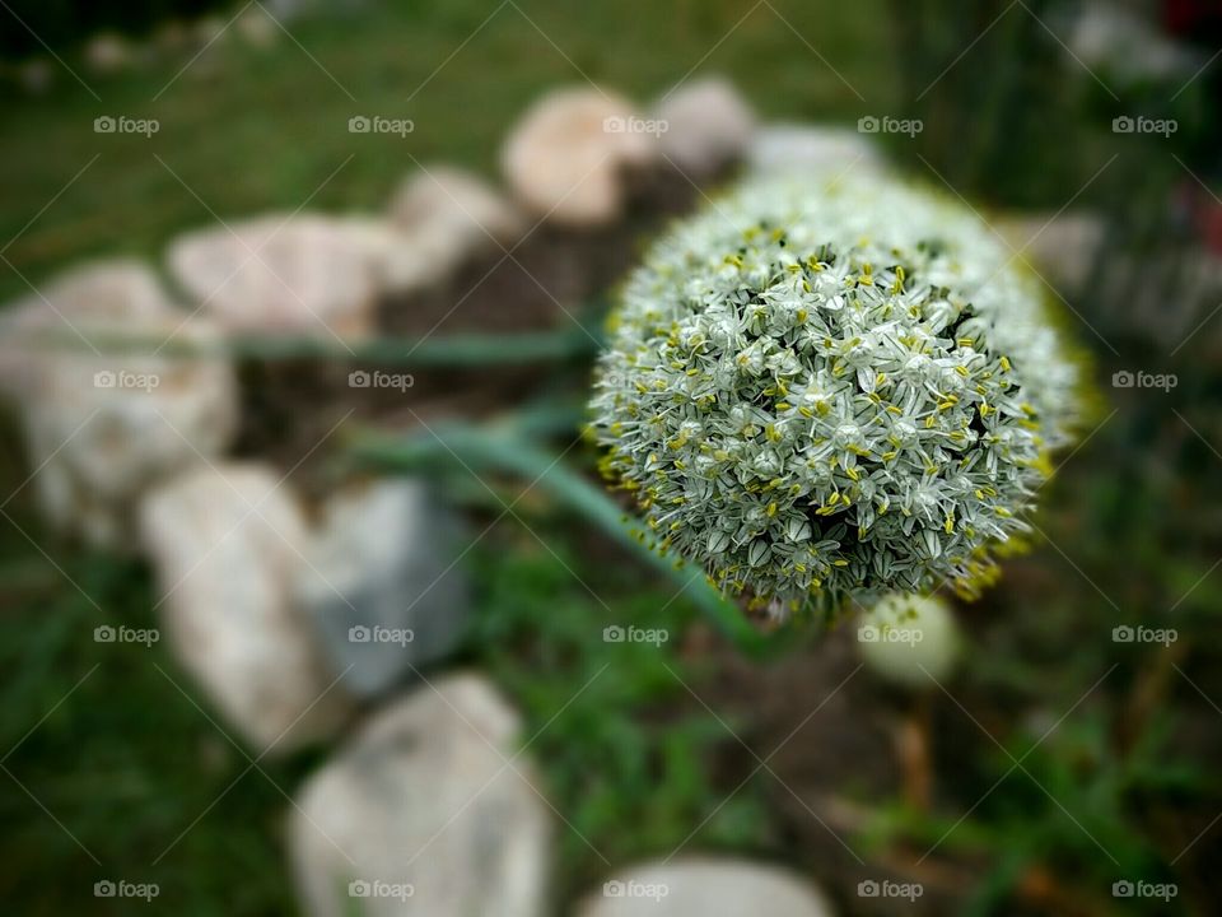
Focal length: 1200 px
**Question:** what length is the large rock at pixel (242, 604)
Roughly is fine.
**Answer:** 18 centimeters.

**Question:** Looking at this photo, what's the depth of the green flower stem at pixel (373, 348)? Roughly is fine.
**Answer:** 69 centimeters.

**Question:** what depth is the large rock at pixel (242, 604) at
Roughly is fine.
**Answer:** 72 centimeters.

